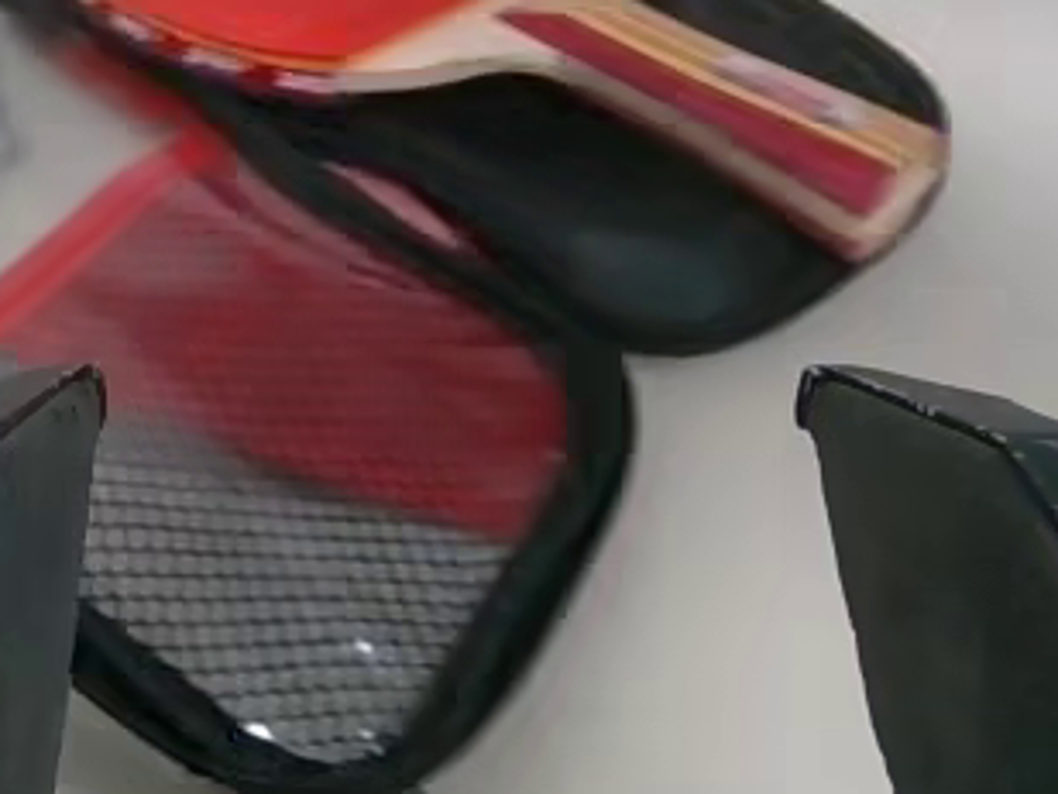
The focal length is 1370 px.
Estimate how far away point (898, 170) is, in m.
0.258
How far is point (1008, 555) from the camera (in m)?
0.075
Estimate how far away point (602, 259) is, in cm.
27.0
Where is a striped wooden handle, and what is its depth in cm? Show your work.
Pixel: (822, 152)
Edge pixels: (506, 27), (919, 205)
Size in pixels = sqrt((919 - 506)^2 + (205 - 27)^2) = 450 px
Real size: about 9.5 cm
Distance = focal length * real size / size in pixels = 1370 * 9.5 / 450 = 28.9 cm
